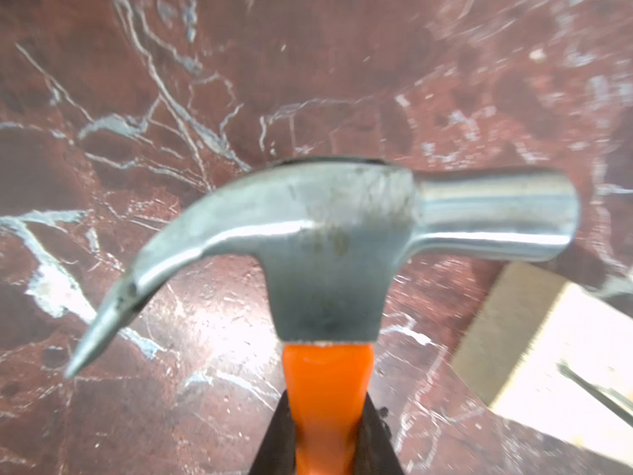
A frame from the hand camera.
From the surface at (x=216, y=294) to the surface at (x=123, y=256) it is 1.9 inches.
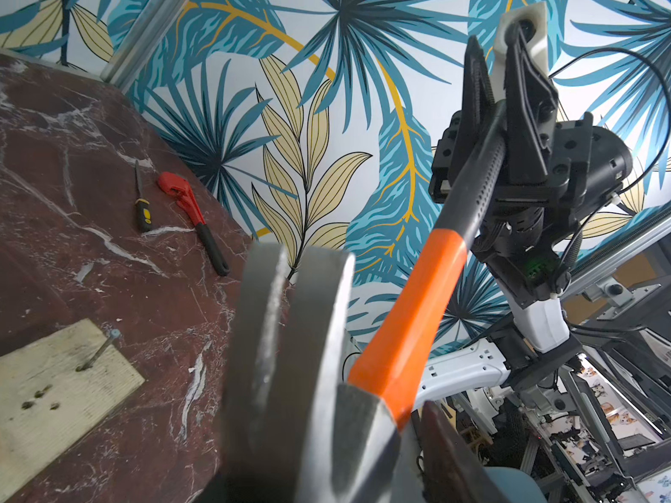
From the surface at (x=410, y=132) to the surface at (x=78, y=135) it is 23.4 inches.
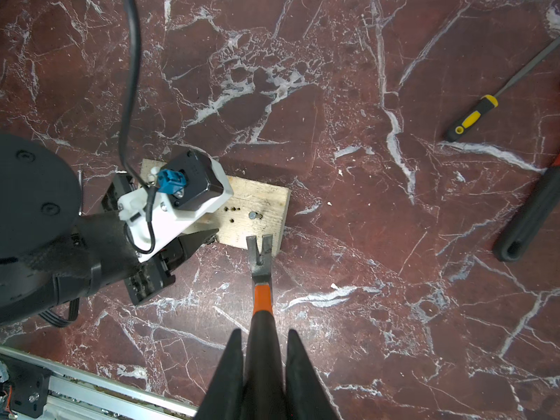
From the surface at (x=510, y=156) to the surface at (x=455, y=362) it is 9.2 inches.
